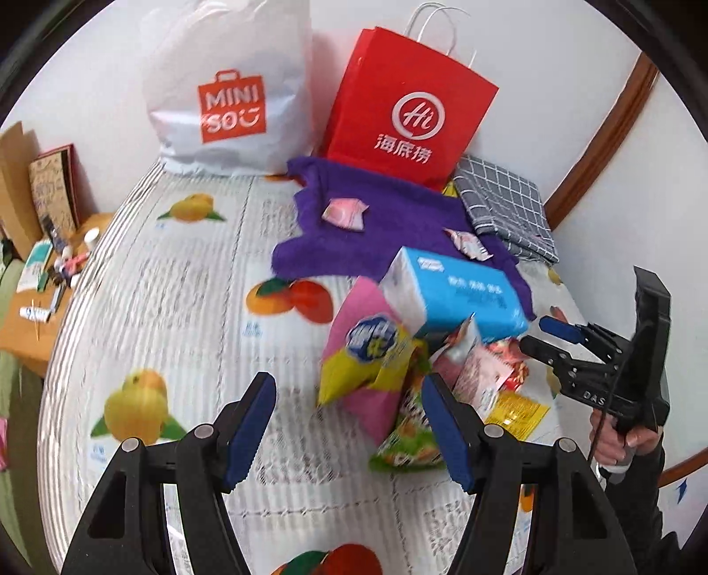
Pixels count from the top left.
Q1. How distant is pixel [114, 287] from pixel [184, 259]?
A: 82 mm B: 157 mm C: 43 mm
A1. A

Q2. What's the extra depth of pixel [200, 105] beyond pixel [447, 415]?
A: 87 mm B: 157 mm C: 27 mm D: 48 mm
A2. B

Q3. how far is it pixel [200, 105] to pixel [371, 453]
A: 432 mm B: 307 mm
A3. A

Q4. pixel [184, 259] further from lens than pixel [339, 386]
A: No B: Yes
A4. B

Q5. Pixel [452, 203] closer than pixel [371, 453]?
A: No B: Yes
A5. A

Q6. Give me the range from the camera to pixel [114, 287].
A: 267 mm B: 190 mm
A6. B

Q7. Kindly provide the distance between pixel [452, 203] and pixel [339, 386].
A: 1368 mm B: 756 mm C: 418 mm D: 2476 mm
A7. C

